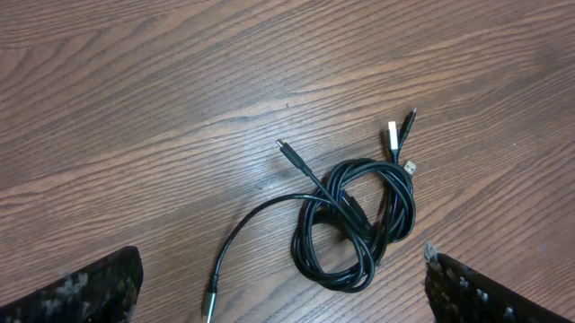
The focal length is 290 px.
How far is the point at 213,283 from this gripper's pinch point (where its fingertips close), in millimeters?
195

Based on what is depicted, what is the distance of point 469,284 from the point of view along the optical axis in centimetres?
7.4

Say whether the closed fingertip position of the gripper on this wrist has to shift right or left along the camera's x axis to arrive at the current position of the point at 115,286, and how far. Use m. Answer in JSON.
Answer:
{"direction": "left", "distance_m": 0.048}

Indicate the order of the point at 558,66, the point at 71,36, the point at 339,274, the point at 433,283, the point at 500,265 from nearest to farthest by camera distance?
1. the point at 433,283
2. the point at 339,274
3. the point at 71,36
4. the point at 500,265
5. the point at 558,66

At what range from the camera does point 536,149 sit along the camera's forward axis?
0.34 meters

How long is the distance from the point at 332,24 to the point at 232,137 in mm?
168

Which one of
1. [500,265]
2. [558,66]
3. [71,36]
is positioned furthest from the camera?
[558,66]

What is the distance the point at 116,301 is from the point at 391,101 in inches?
12.01

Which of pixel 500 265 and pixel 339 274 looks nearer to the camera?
pixel 339 274

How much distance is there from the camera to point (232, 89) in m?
0.29

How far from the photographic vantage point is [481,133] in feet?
1.08

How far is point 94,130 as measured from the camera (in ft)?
0.89

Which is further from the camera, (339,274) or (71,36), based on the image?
(71,36)

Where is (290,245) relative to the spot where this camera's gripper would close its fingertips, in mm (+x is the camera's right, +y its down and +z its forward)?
(3, 47, 188)

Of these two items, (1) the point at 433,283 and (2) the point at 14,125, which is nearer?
(1) the point at 433,283

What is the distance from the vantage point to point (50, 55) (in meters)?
0.27

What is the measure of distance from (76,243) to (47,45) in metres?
0.19

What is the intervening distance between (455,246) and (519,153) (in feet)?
0.45

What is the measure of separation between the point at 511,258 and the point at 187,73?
0.40 meters

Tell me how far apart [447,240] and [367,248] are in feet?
0.39

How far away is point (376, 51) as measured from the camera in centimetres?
32.5

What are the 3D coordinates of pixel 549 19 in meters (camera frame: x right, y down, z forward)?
(0.329, -0.180, 0.366)

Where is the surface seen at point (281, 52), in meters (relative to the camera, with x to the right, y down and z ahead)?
(-0.007, -0.116, 0.308)

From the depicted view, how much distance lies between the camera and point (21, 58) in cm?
27.0

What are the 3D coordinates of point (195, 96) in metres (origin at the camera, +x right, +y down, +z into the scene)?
(-0.092, -0.065, 0.289)

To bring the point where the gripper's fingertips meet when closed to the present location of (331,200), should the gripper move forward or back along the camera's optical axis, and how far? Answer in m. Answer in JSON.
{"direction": "forward", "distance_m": 0.160}

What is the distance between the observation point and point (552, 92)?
352 millimetres
